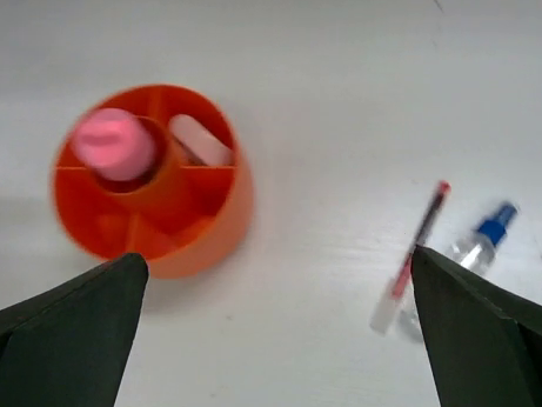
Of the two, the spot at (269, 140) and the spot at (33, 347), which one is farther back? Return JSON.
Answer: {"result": "spot at (269, 140)"}
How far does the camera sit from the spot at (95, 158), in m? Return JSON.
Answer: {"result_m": 0.298}
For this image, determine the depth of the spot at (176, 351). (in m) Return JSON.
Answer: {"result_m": 0.398}
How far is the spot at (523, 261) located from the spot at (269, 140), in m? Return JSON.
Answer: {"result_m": 0.251}
